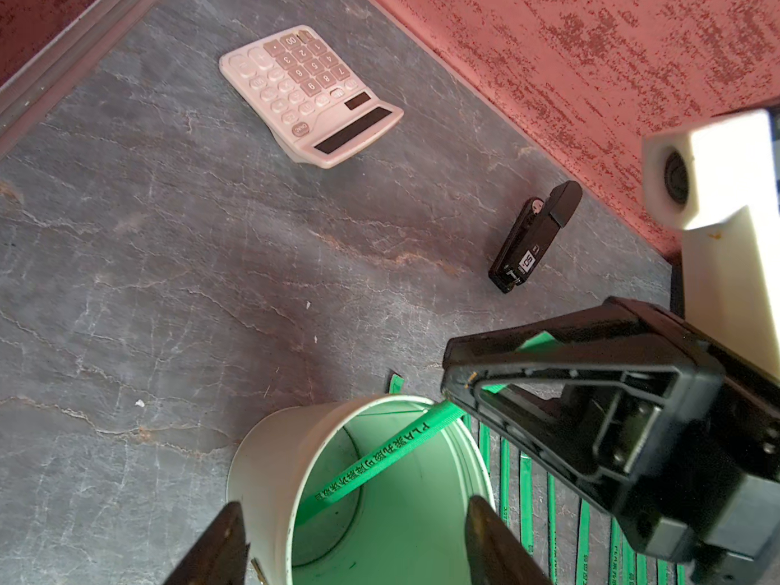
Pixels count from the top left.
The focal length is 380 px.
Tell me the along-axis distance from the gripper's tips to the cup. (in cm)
4.4 centimeters.
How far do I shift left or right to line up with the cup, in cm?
4.0 centimeters to the left.
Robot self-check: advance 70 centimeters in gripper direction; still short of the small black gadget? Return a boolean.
False
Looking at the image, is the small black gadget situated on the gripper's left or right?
Right.
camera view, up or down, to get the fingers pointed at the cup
Down.
